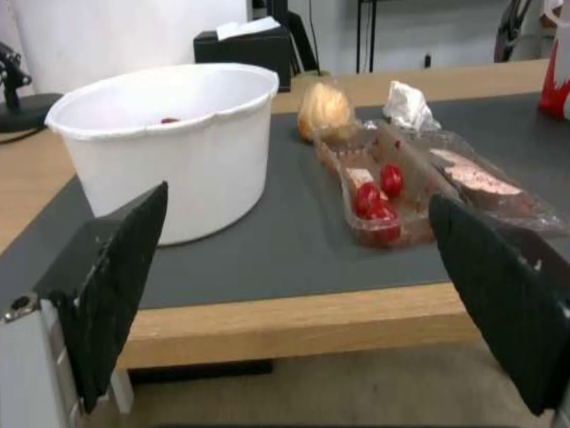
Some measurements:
Tell me how far into the scene pixel [372, 264] sits, measured from the camera. Give it in centimeters. Roughly is fine.
Roughly 28 cm.
Distance of pixel [267, 80] from the lens (centimeters)? Roughly is fine.
Roughly 38 cm.
Estimate how far from the lens pixel [96, 185] is. Give it in centimeters. Roughly is fine.
Roughly 29 cm.
Check whether pixel [545, 113] lies at a greater depth than pixel [507, 210]. (yes/no)
Yes.
